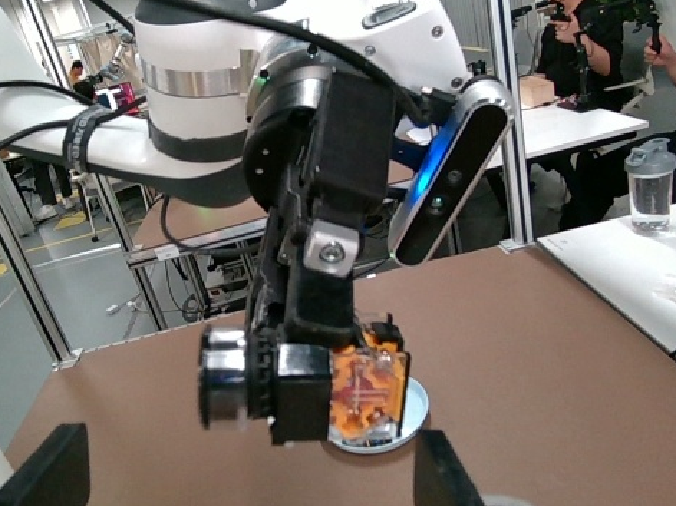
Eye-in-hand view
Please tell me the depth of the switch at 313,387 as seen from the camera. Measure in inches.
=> 10.4 inches, roughly.
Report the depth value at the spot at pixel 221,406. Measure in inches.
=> Estimated at 10.5 inches.
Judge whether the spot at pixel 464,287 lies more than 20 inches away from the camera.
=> Yes
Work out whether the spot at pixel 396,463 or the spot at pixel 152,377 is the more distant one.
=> The more distant is the spot at pixel 152,377.
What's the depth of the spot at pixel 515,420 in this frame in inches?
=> Close to 34.2 inches.
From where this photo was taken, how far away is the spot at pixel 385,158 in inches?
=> The depth is 11.0 inches.
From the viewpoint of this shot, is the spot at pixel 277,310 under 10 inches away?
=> No
